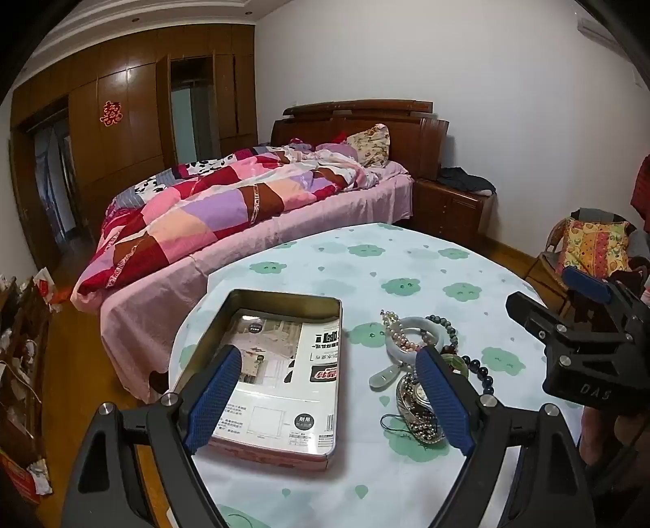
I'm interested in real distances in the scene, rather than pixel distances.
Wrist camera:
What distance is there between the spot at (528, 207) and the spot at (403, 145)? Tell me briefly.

Approximately 1.08 m.

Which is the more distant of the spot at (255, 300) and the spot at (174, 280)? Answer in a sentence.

The spot at (174, 280) is deeper.

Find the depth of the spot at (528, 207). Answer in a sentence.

The camera is 1.36 m from the spot at (528, 207).

